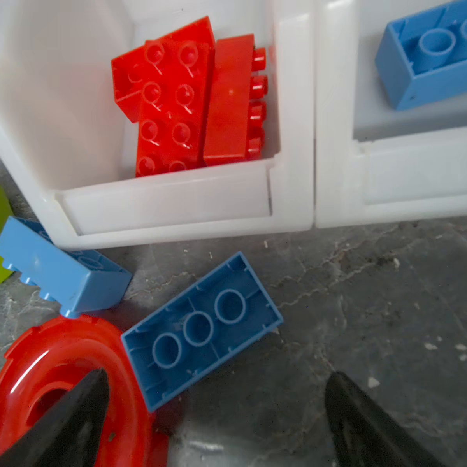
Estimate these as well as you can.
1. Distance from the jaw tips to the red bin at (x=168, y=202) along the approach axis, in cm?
3.9 cm
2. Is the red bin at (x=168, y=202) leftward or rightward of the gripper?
left
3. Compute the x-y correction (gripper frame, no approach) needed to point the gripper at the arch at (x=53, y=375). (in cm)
7.9 cm left, 2.8 cm down
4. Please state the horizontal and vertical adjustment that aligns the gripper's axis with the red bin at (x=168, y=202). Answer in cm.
1.9 cm left, 5.0 cm up
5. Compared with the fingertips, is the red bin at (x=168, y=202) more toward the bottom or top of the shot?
top
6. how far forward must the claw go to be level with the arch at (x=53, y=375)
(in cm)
2.4 cm
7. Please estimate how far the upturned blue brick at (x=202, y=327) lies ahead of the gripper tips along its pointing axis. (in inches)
0.9 in
